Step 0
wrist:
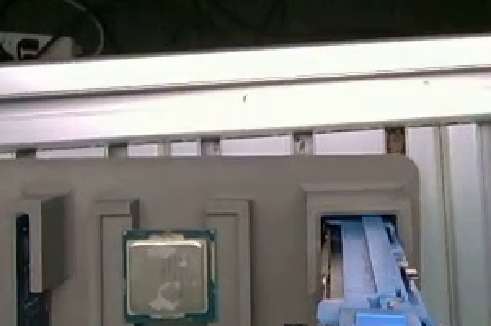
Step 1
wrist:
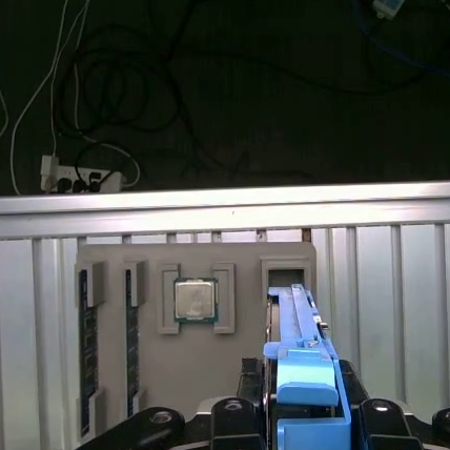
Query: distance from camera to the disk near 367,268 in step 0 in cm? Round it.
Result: 19 centimeters
